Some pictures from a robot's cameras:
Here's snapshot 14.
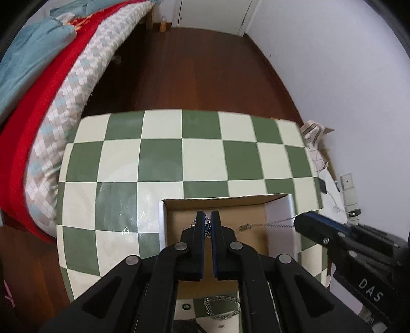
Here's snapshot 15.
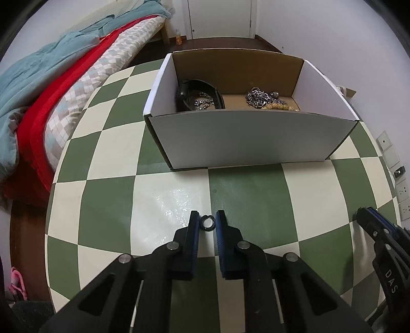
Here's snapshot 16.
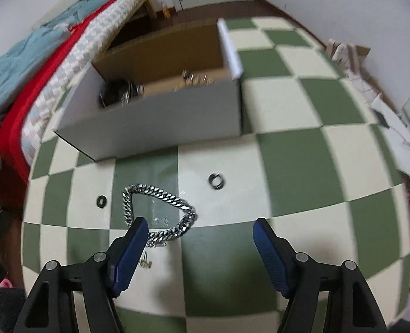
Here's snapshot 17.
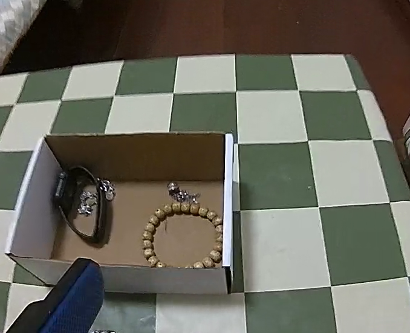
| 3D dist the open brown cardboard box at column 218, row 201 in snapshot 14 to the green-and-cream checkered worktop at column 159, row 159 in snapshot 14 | 123 mm. |
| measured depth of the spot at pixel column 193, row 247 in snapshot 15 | 79 mm. |
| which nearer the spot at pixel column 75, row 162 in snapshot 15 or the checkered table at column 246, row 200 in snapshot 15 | The checkered table at column 246, row 200 in snapshot 15. |
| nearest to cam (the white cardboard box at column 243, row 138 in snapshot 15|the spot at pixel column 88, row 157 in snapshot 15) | The white cardboard box at column 243, row 138 in snapshot 15. |
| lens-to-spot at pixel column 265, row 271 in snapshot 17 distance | 310 mm. |
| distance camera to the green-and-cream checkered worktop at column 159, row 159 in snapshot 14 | 252 mm. |
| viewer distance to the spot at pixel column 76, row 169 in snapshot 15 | 159 mm. |
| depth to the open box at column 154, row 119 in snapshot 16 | 138 mm. |
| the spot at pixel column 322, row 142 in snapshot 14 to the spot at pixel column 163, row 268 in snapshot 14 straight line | 942 mm. |
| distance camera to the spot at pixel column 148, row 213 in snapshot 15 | 132 mm. |
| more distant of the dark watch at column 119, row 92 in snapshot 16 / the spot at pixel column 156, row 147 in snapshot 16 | The dark watch at column 119, row 92 in snapshot 16. |
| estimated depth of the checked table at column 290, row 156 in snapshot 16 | 151 mm. |
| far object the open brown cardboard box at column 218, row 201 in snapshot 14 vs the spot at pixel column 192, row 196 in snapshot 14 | The spot at pixel column 192, row 196 in snapshot 14. |
